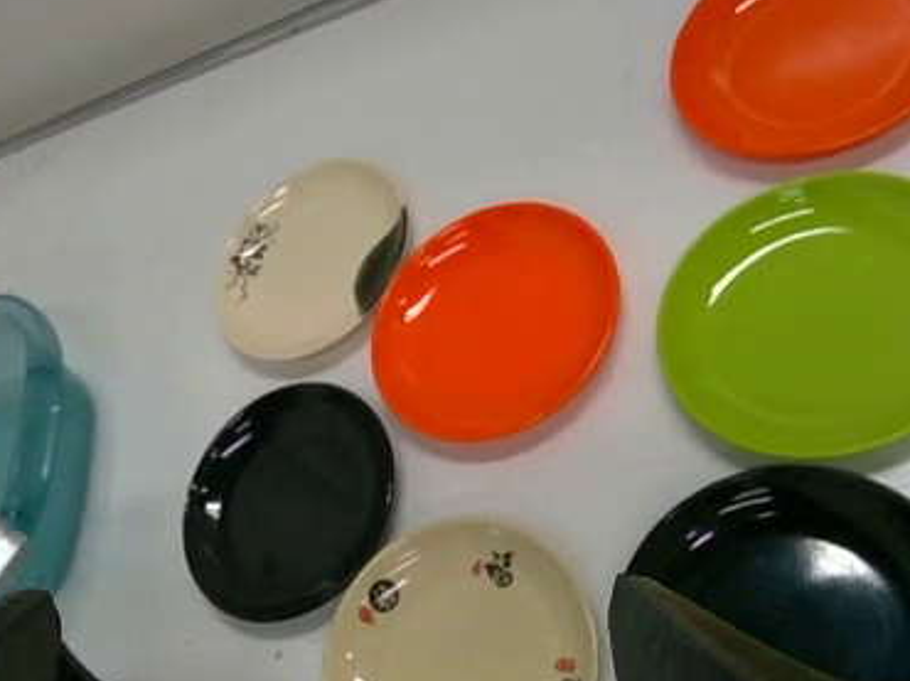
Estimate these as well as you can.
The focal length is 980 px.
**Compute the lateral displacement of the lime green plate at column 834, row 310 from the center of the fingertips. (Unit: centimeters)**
22.9 cm right, approximately.

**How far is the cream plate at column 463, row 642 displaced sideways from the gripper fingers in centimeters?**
I'd say 5.6 cm right.

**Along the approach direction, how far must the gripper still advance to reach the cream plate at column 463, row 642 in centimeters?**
Approximately 17.6 cm.

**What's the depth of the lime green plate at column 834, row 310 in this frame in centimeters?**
Somewhere near 45.9 cm.

